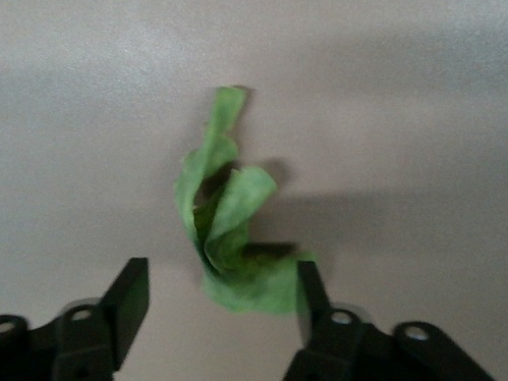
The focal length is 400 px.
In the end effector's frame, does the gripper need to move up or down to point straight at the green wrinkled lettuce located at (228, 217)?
Up
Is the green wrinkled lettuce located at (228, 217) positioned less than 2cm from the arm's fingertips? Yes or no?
No
